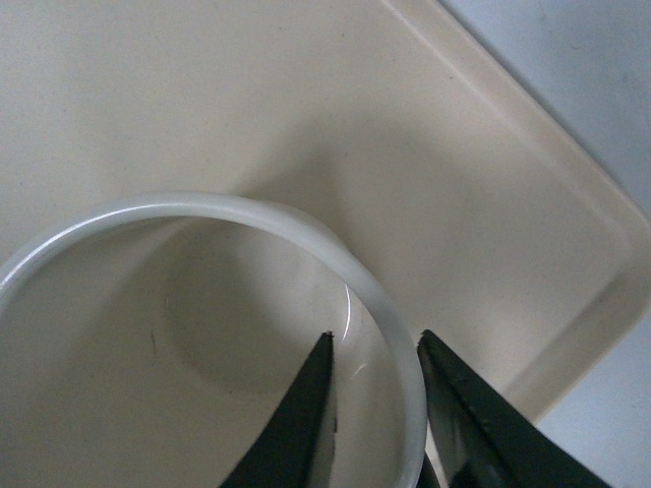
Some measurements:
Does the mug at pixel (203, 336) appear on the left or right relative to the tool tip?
Left.
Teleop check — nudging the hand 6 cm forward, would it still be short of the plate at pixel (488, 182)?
Yes.
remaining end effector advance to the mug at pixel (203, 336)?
About 4.4 cm.
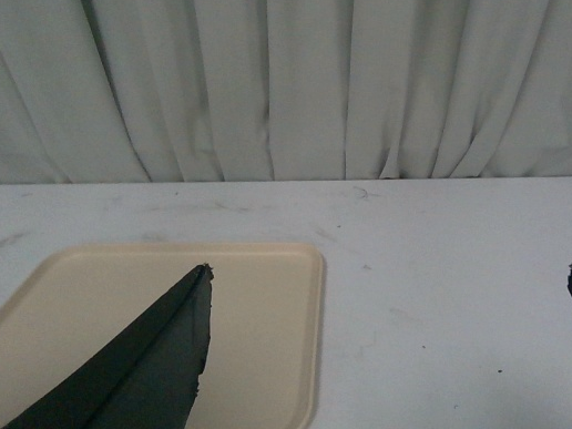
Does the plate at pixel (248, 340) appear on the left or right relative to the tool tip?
Left.
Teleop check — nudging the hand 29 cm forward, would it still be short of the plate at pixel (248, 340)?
No.
